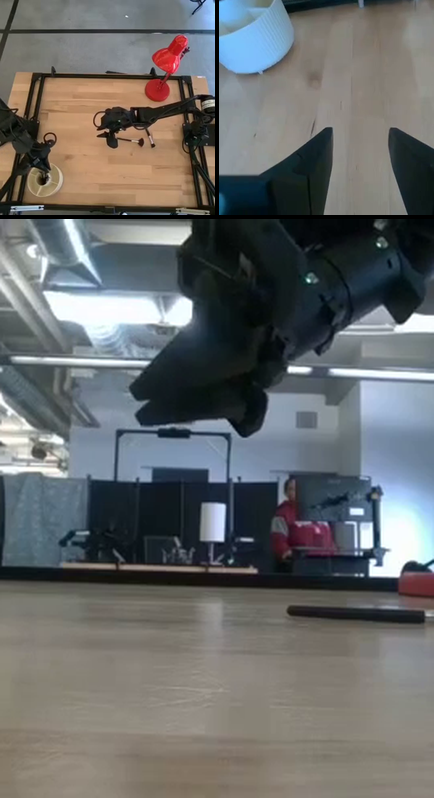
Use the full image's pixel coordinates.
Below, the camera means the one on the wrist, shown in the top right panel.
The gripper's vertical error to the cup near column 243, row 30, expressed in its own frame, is 6 centimeters up.
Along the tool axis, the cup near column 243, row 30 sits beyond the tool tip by 19 centimeters.
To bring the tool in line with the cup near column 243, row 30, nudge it left.
